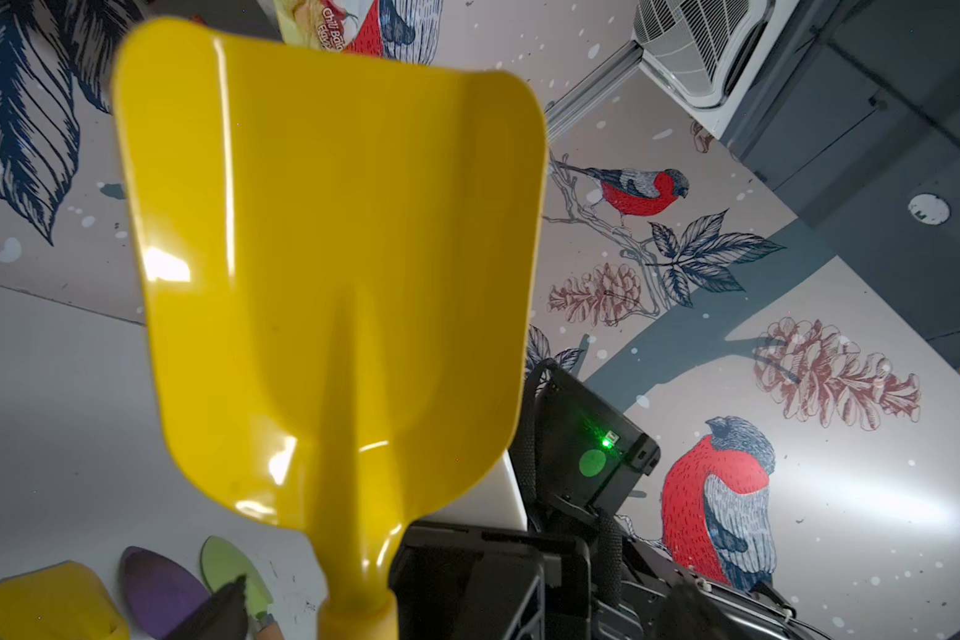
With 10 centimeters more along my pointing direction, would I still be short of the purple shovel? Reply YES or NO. YES
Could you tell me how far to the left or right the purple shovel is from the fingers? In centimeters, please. 25 centimeters left
